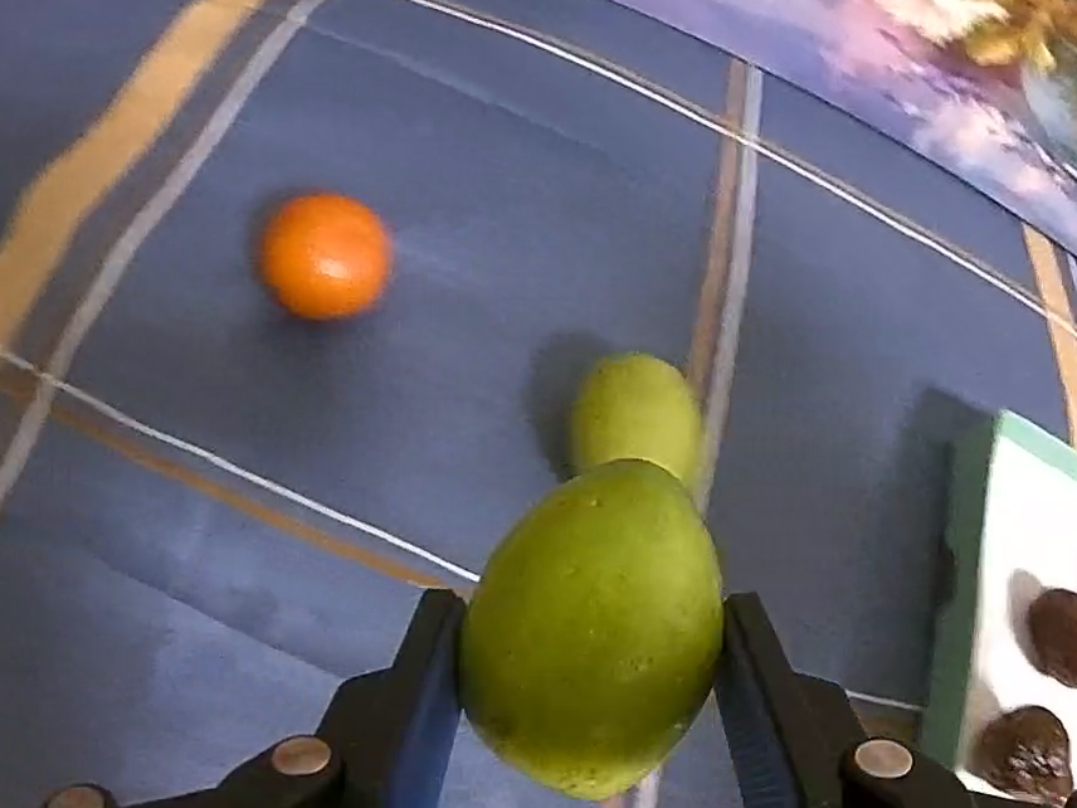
Operator: If the arm drove the camera straight at either of the green mango near [594, 628] or the green fruit near [633, 414] at the same speed, which would leave less time to stop before impact?
1. the green fruit
2. the green mango
Robot: 2.
Operator: If the camera fired its flash, would the green fruit near [633, 414] catch more of that light than the green mango near [594, 628]?
1. no
2. yes
Robot: 1.
